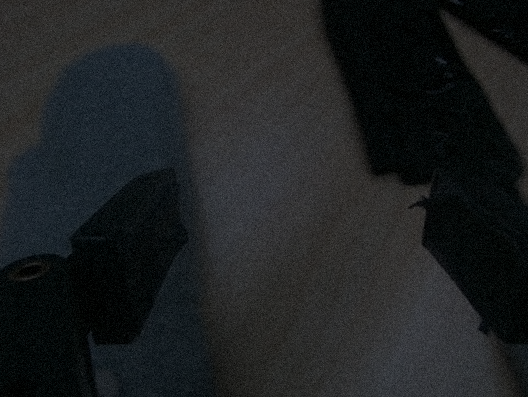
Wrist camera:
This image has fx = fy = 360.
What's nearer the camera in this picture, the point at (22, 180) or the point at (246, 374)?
The point at (246, 374).

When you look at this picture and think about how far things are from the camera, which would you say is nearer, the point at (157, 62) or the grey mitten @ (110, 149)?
The grey mitten @ (110, 149).

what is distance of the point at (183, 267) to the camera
17.1 centimeters.

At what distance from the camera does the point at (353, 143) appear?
22.7 centimeters.

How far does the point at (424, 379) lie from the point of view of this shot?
16.5 centimeters.

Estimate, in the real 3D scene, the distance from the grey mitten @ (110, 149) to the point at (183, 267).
6.9 centimeters.

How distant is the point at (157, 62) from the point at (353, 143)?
12.9 centimeters.

